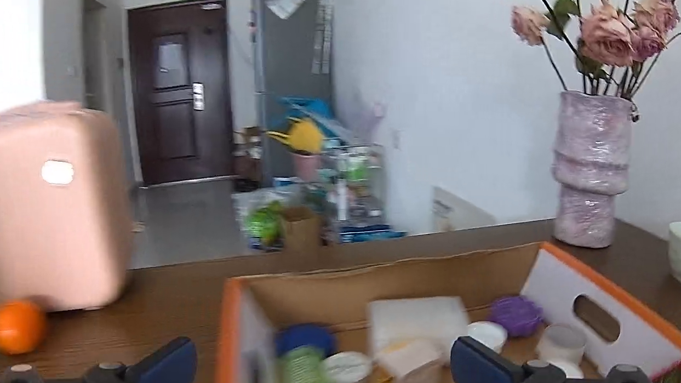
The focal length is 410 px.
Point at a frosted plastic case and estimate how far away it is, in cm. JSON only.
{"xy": [416, 315], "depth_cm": 34.1}
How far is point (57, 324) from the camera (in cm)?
40.5
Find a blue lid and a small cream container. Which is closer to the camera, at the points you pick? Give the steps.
Blue lid: pixel (306, 340), depth ≈ 35.3 cm
Small cream container: pixel (561, 344), depth ≈ 30.6 cm
Comparison: 30.6 < 35.3
Closer to the camera: small cream container
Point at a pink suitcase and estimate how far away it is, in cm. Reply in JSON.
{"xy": [21, 214], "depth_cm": 36.4}
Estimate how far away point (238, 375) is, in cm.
24.5
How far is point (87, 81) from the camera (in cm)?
307.4
